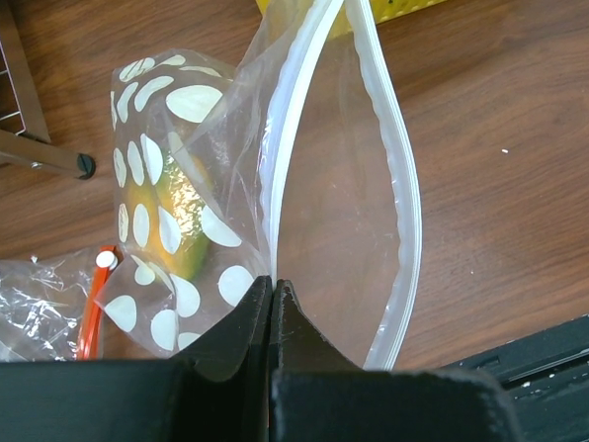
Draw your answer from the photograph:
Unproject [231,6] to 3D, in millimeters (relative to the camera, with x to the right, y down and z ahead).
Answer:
(-57, -195, 349)

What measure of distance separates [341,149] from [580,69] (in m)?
0.228

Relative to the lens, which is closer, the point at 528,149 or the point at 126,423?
the point at 126,423

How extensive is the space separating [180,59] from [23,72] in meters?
0.123

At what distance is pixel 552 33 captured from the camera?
339mm

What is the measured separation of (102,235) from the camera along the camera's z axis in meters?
0.352

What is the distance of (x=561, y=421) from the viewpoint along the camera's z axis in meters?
0.333

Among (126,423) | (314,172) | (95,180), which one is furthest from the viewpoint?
(95,180)

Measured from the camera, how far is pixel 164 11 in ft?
1.152

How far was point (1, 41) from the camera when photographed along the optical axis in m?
0.289

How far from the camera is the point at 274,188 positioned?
129 mm

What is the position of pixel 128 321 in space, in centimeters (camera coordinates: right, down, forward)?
(-13.0, 7.9, 30.0)

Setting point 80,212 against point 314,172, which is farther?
point 80,212

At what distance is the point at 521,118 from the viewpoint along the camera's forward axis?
340mm

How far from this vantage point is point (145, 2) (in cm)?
35.2

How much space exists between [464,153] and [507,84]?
0.239 ft

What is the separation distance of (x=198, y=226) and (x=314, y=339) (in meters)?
0.147

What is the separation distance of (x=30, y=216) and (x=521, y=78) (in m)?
0.464

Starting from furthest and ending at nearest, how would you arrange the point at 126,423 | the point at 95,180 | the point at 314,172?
the point at 95,180
the point at 314,172
the point at 126,423

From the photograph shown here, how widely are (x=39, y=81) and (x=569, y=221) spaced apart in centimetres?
50.0

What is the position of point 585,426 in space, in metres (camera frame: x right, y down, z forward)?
(0.254, 0.180, 0.332)

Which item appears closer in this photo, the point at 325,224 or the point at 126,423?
the point at 126,423

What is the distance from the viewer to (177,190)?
0.225m
